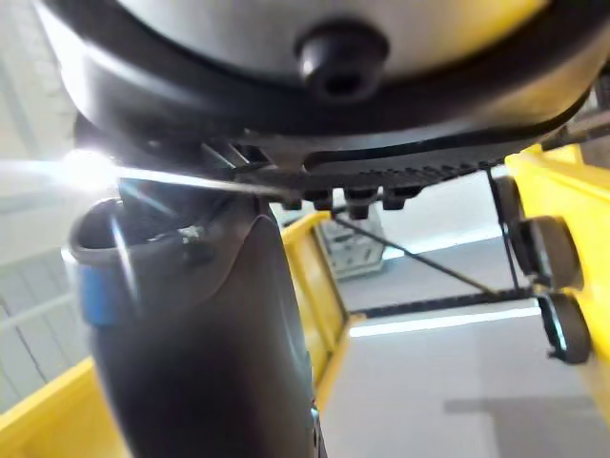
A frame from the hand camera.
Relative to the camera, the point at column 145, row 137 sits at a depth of 63 mm.
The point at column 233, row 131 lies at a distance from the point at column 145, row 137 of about 22 mm.
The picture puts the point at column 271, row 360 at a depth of 85 mm.
